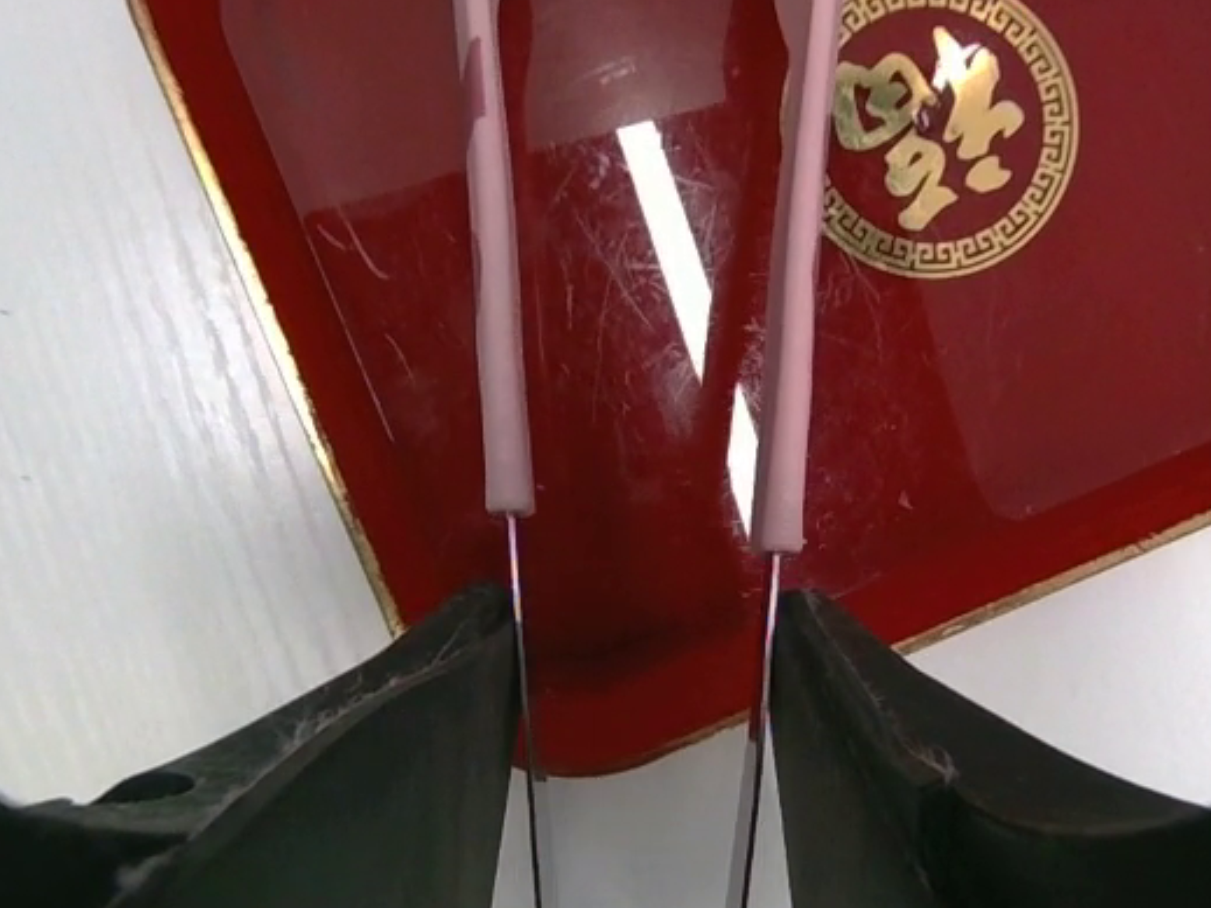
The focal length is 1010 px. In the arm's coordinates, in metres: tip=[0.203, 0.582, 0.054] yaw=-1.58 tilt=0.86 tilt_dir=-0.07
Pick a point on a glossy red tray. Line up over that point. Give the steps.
Glossy red tray: pixel (1083, 386)
Going straight down, the gripper lands at: (632, 579)
Gap right in the picture ~ 0.083 m
Gap up in the picture ~ 0.036 m
Picture right, in the arm's axes = (cos(yaw), sin(yaw)) = (cos(-1.58), sin(-1.58)) = (-0.009, -1.000)
Picture up, in the arm's axes = (-sin(yaw), cos(yaw)) = (1.000, -0.009)
Move = gap right * picture right + gap up * picture up = 0.083 * (-0.009, -1.000) + 0.036 * (1.000, -0.009) = (0.035, -0.083) m
Goal = tip + move = (0.203, 0.582) + (0.035, -0.083) = (0.238, 0.499) m
Distance to move = sqrt(0.035**2 + (-0.083)**2) = 0.090 m
Lined up before the move (within 0.02 m)? 0.090 >= 0.02, so no
